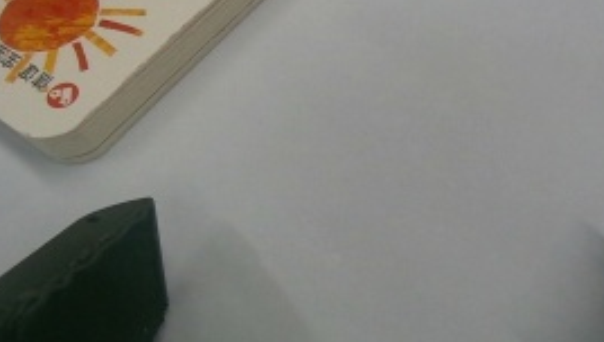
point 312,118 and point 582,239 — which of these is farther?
point 312,118

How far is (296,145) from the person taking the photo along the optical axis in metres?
0.113

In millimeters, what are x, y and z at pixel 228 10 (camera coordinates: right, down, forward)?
(-18, -41, 129)

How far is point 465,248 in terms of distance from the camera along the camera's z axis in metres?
0.098

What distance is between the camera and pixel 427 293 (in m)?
0.094

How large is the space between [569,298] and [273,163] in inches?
2.67

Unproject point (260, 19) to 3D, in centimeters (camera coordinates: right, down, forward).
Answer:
(-1.1, -4.0, 13.3)

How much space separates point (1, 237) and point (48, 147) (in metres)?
0.021

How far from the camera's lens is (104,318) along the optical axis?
0.069 m

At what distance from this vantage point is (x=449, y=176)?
0.106 m

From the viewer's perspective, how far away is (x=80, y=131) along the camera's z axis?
11.1 centimetres

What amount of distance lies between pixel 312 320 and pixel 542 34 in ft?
0.305

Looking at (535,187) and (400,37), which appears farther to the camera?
(400,37)

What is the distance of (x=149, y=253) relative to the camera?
3.15 inches

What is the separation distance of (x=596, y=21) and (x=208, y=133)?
0.343ft

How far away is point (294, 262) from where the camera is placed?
0.100 metres

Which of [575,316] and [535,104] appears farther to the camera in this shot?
[535,104]

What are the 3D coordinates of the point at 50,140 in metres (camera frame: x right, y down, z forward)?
(-0.052, -0.006, 0.110)

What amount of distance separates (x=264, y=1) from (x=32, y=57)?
0.058 m

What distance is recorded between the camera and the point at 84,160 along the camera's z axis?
0.382ft
